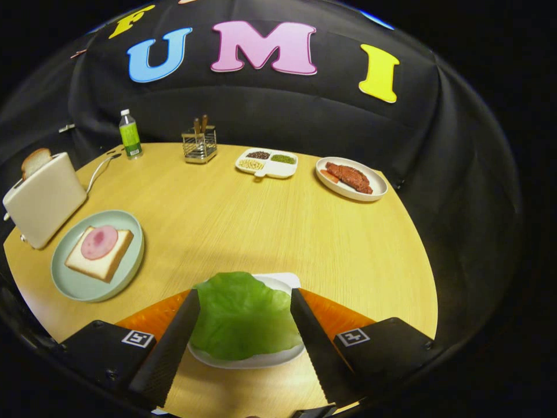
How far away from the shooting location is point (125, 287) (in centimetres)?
17.8

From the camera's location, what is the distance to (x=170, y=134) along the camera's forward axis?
66.0cm

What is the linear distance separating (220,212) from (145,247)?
0.505ft

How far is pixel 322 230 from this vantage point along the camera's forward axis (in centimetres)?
33.3

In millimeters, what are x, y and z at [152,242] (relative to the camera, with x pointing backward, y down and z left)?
(-255, 62, 202)

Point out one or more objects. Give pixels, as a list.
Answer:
- white tray (249, 361)

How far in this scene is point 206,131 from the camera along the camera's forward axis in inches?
20.05

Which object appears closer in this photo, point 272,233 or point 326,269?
point 326,269

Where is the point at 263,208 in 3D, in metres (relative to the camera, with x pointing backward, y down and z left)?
(-0.369, -0.002, 0.028)

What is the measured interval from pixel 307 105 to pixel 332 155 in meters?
0.24

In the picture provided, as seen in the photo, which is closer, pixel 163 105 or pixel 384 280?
pixel 384 280

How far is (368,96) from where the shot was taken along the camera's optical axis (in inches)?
20.59

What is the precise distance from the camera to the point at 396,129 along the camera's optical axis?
0.60 meters

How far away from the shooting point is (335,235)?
0.33 metres

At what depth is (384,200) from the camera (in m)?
0.47

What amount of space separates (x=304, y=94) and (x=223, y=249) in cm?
62.4

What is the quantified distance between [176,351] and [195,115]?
0.79 m

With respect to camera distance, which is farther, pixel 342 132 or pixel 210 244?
pixel 342 132
